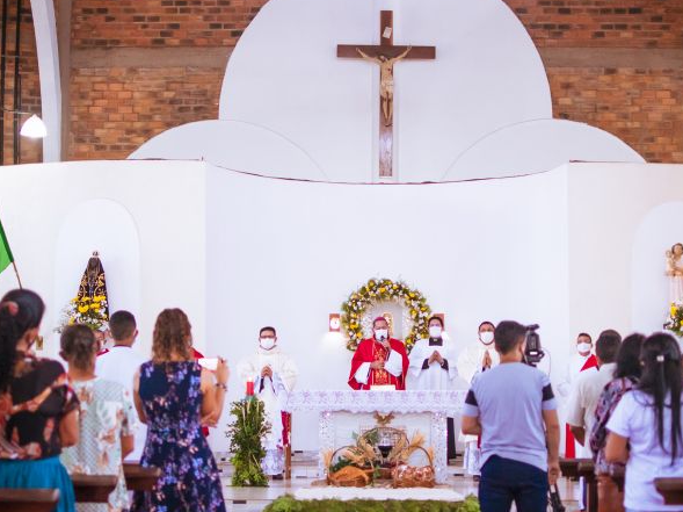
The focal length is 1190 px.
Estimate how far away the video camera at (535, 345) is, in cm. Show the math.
Endpoints: (534, 324), (534, 366)
Physical span ≈ 29.4 cm
Span in pixels = 366 − 324 = 42 px
Distance from the camera = focal length × physical span / span in pixels = 1190 × 29.4 / 42 = 833.0 cm
